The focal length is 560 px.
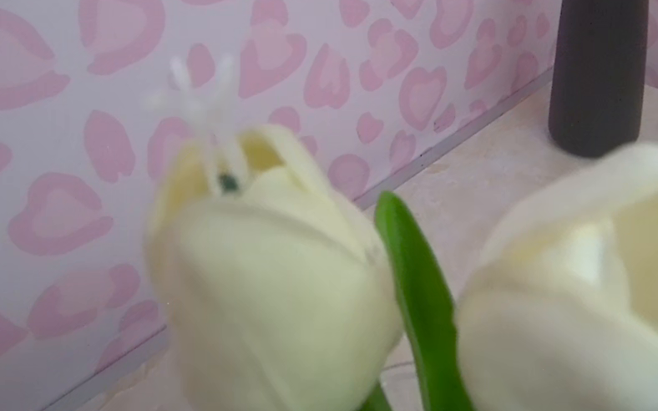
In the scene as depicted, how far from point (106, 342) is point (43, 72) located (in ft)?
0.716

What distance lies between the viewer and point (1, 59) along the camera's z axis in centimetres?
37.9

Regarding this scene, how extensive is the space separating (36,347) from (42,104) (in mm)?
177

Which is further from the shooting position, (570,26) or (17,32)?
(570,26)

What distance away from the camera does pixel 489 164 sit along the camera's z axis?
590mm

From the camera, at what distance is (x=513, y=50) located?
67.2 centimetres

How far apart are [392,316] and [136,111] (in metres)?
0.388

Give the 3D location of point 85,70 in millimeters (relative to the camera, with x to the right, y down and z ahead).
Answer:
(-162, -89, 407)

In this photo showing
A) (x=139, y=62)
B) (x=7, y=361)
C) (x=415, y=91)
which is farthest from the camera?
(x=415, y=91)

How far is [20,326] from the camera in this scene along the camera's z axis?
468 millimetres

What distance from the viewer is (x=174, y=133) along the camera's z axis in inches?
18.32

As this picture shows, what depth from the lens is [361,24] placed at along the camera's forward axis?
519 mm

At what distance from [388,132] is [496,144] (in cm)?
12.5

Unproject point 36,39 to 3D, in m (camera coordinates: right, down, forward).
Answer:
(-0.182, -0.102, 0.382)

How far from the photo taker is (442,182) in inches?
22.98

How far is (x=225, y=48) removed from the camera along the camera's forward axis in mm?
456

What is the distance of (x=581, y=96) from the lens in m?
0.529

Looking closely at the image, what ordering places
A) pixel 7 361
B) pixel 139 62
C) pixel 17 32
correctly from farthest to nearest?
pixel 7 361
pixel 139 62
pixel 17 32

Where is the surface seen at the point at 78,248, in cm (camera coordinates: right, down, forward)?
(-17.9, 2.4, 46.5)

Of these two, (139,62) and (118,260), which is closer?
(139,62)

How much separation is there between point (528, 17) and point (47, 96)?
0.529 meters

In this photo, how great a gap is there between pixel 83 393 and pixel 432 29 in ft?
1.406

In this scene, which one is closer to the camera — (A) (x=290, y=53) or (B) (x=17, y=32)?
(B) (x=17, y=32)
